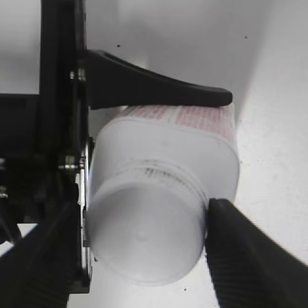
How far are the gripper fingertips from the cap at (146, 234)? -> ~1.0 cm
